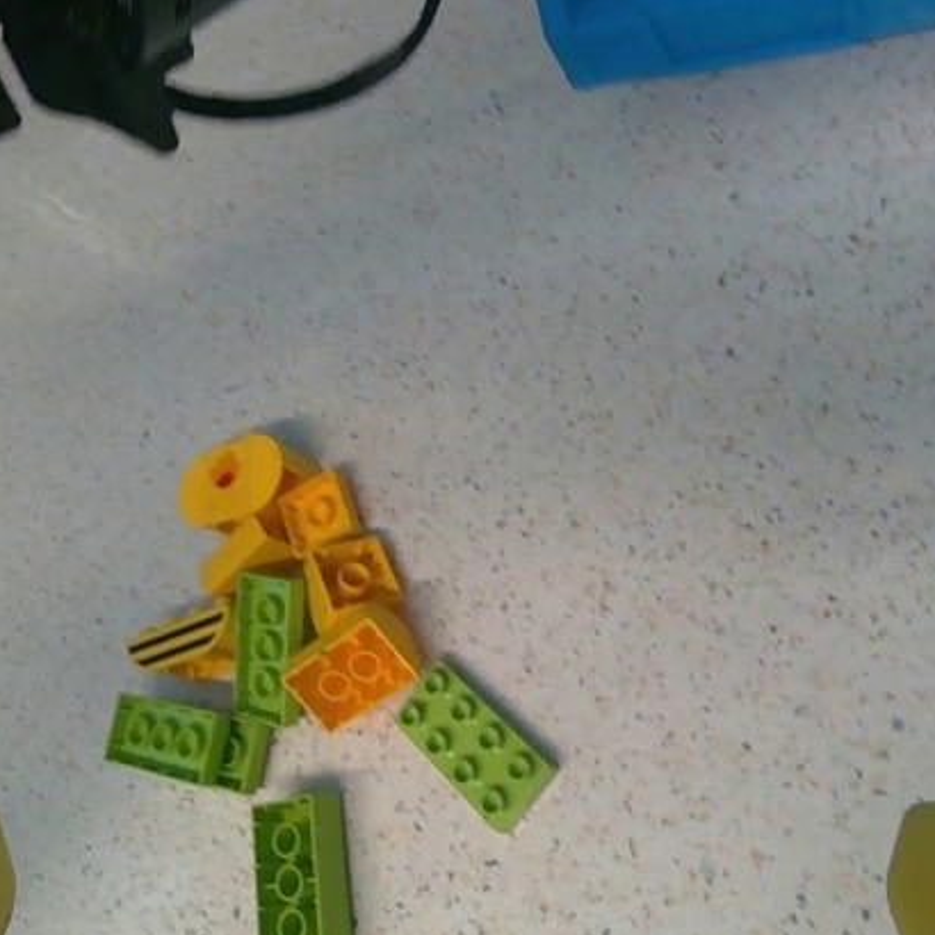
(1) Which half of the photo should I crop off to remove the part of the shallow blue plastic bin at (x=621, y=23), left or right?
Solution: right
(2) Does a leftward nudge carry the shallow blue plastic bin at (x=621, y=23) toward the centre or away from the centre of the image?
Solution: toward the centre
(3) Starting from the centre of the picture, which direction leads away from the slanted green brick at (x=272, y=600), left or right?
Solution: right
